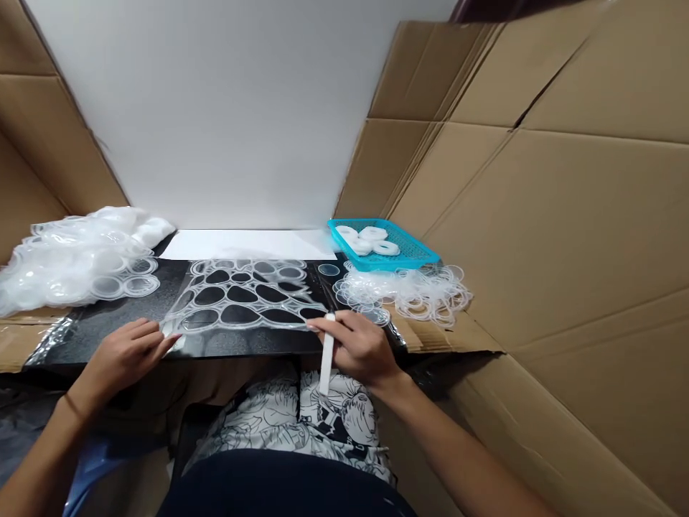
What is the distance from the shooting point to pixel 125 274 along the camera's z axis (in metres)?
0.361

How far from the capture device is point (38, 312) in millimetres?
256

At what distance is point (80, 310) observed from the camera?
0.986ft

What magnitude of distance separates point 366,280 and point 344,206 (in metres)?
0.316

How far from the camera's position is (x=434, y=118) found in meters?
0.561

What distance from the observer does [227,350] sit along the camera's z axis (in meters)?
0.338

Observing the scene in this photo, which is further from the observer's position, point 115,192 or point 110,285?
point 115,192

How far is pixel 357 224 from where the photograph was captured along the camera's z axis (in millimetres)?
746

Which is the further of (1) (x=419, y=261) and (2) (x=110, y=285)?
(1) (x=419, y=261)

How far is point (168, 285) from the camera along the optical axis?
0.401 meters

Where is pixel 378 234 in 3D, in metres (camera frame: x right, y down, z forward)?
(0.097, -0.099, 0.751)

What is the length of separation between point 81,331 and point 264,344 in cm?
32.1

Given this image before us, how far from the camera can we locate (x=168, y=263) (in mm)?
450

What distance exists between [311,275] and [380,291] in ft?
0.518

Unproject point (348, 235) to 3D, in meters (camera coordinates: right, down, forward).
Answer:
(0.008, -0.090, 0.694)

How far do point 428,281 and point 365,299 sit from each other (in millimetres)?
164

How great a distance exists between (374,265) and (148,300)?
1.698ft

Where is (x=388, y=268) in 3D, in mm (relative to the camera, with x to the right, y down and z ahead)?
(99, 32, 602)

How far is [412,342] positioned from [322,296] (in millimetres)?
192

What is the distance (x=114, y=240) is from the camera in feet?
1.148
